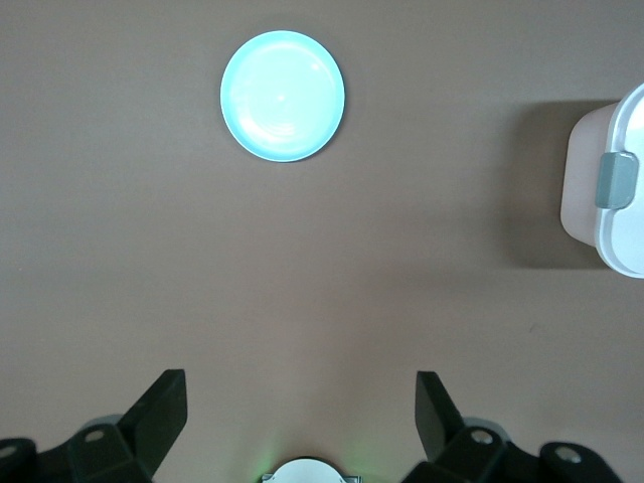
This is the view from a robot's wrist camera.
The blue plate less wide than 0.09 m? No
What is the distance between the camera and the blue plate, in m? Round it. ~0.58 m
